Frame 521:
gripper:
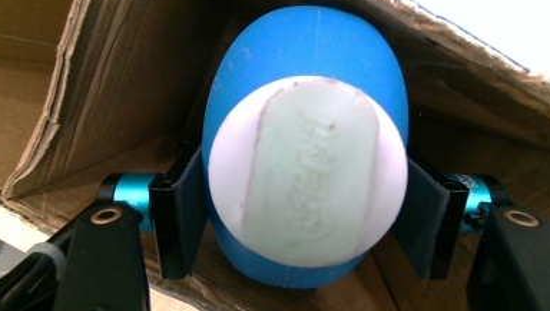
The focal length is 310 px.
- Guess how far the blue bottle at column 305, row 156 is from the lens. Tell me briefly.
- Around 6.5cm.
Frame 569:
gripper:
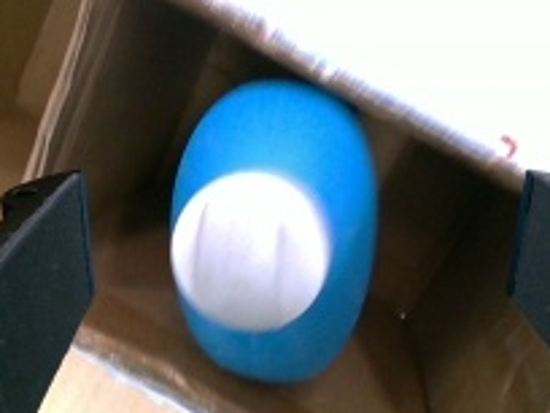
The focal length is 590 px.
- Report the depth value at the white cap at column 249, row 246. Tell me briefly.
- Around 12.5cm.
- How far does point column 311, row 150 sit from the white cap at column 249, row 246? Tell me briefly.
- Around 2.8cm.
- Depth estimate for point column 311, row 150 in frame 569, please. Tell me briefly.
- 13.7cm from the camera.
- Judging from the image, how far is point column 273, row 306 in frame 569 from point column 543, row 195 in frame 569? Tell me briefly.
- I get 5.8cm.
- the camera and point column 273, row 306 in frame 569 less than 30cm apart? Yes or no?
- Yes
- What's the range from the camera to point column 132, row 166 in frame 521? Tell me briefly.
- 14.2cm or so.
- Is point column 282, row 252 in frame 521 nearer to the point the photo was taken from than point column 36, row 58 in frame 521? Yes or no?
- Yes
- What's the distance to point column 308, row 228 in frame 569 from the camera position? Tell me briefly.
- About 12.3cm from the camera.
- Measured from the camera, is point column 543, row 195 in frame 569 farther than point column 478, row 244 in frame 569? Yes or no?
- No
